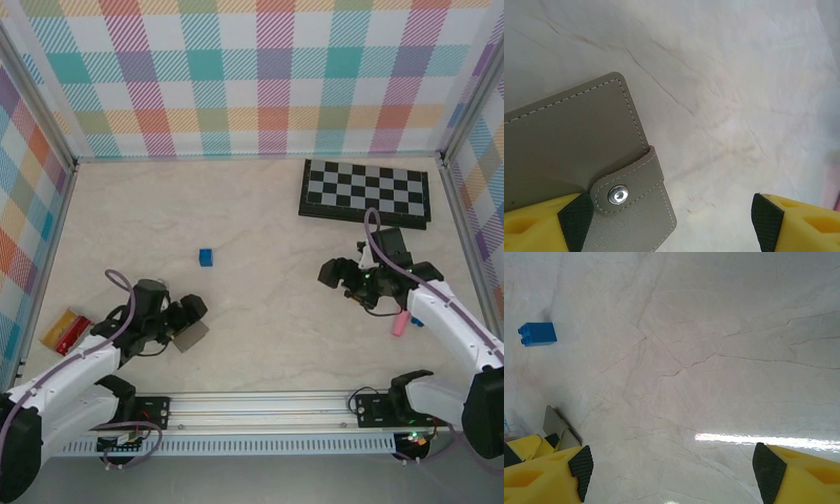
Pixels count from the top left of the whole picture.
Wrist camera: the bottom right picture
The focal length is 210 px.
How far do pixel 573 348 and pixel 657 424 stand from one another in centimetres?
18.4

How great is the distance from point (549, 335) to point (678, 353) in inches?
9.71

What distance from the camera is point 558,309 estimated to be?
12.70 inches

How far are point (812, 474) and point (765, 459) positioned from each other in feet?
0.05

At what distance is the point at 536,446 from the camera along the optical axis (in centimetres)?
30.4

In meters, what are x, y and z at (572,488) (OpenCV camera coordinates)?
(-0.036, 0.042, 0.077)

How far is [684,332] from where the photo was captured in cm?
19.7

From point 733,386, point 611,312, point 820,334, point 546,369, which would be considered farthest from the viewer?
point 546,369

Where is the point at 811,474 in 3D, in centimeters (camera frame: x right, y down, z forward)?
(4.8, 3.2, 6.9)

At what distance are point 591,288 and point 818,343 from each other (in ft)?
0.84

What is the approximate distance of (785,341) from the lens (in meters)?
0.15

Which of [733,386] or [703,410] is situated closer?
[733,386]

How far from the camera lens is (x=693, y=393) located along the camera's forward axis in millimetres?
205

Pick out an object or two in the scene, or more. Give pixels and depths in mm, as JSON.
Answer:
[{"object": "blue block", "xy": [538, 334], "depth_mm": 322}]

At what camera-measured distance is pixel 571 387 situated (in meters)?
0.34

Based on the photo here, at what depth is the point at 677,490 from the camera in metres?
0.25

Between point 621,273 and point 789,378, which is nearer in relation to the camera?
point 789,378

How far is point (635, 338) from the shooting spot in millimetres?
237
